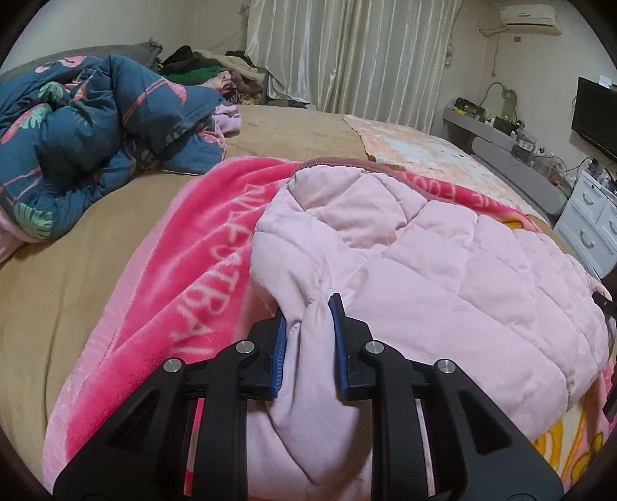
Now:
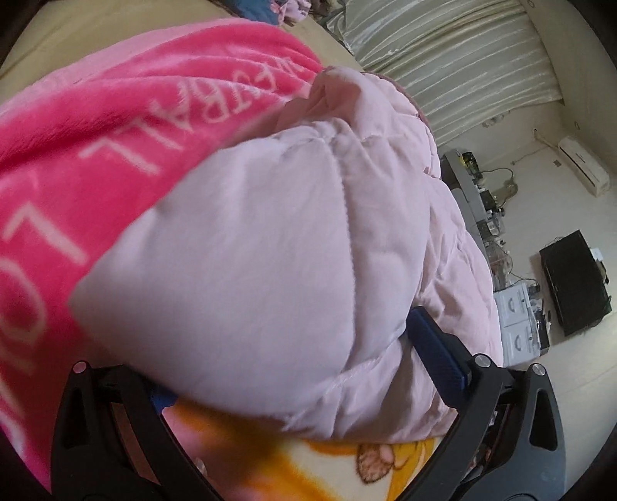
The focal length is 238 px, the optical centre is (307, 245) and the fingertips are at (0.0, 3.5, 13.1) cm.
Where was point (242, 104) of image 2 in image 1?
[232, 279]
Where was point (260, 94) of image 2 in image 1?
[241, 257]
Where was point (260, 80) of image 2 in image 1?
[234, 239]
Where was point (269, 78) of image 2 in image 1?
[240, 230]
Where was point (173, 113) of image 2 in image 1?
[190, 329]
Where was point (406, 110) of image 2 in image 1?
[347, 182]
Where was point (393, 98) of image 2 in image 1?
[329, 184]
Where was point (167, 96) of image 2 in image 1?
[177, 323]
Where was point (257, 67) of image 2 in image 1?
[225, 230]
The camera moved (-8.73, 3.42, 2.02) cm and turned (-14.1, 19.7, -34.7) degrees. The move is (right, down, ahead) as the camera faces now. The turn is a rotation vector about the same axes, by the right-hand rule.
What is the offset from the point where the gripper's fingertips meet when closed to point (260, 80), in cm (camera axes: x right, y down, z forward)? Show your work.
In image 1: (234, 239)
Lens distortion: too large to triangulate
Estimated depth ≈ 21.7 cm
Right of the camera ≈ -5.4 cm
Down from the camera ≈ -18.6 cm
Offset = (right, down, depth) - fingertips = (-5.4, -18.6, 21.7) - (0.0, 3.5, 13.1) = (-5.4, -22.1, 8.6) cm
Is that point where the fingertips would close? no
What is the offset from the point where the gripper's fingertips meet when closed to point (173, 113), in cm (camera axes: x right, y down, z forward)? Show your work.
In image 1: (190, 329)
Lens distortion: noticeable, but triangulation still works here
With the camera's turn undone = (190, 329) rotated by (14.1, -19.7, 34.7) degrees = (51, 154)
Disparity in x = 51 - 173 = -122 px
Pixels from centre = 51 - 307 = -256 px
Depth = (focal length · move right - pixels from centre · move ahead) / disparity = (238 · (-8.73) - (-256) · 2.02) / (-122) = (-2077.74 - (-517.12)) / (-122) = -1560.62 / (-122) = 12.8 cm
Right of the camera ≈ -9.4 cm
Down from the camera ≈ -9.3 cm
Offset = (right, down, depth) - fingertips = (-9.4, -9.3, 12.8) - (0.0, 3.5, 13.1) = (-9.4, -12.8, -0.3) cm
Is that point where the fingertips would close? no
